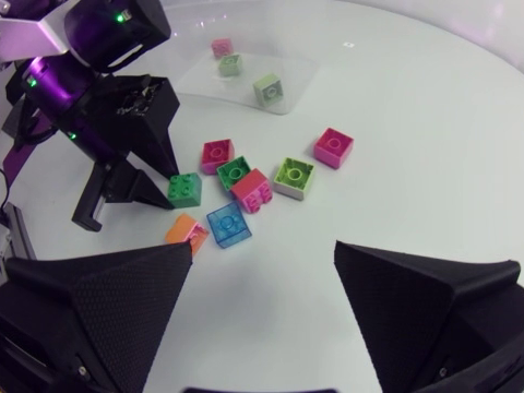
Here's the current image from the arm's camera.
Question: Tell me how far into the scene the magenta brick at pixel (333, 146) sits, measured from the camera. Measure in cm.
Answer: 25.8 centimeters

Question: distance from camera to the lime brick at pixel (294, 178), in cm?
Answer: 24.8 centimeters

